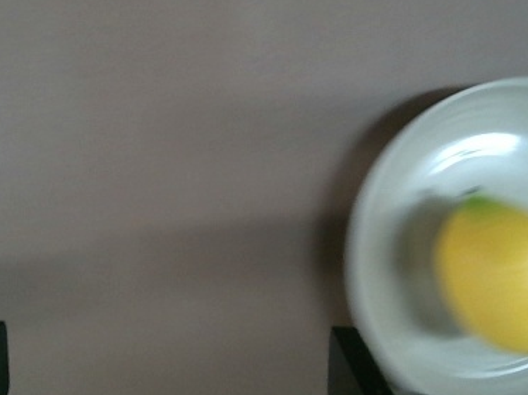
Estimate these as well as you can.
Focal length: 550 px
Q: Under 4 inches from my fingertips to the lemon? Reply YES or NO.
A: NO
